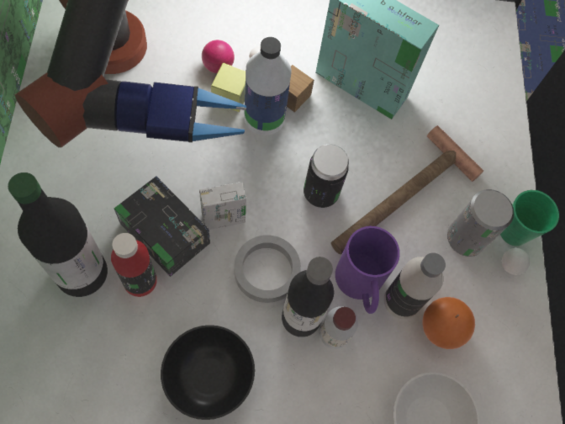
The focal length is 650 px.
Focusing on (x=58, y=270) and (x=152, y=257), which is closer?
(x=58, y=270)

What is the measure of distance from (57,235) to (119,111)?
0.204m

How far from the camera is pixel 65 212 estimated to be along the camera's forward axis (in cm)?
79.4

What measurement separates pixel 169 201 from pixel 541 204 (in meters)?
0.579

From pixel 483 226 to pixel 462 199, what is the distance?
0.507 feet

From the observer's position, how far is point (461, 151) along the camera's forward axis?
108.8cm

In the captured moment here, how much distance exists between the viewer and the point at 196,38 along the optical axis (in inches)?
46.19

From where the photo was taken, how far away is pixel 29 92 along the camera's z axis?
87.5cm

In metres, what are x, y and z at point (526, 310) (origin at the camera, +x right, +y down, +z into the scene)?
(0.385, 0.154, 1.013)

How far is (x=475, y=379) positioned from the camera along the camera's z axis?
0.964m

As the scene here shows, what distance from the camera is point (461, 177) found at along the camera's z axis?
1099 millimetres

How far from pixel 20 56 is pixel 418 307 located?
760mm

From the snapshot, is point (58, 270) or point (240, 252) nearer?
point (58, 270)

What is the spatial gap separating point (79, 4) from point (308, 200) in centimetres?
44.1

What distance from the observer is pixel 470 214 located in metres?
0.947

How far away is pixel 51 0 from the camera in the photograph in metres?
1.183

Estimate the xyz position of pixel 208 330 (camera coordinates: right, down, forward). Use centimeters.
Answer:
(-10.4, 16.8, 93.0)

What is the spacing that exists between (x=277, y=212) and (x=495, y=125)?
42.8 cm

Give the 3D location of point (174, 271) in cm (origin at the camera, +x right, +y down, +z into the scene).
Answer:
(-16.2, 8.9, 98.9)

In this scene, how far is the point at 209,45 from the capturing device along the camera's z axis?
1.105 m
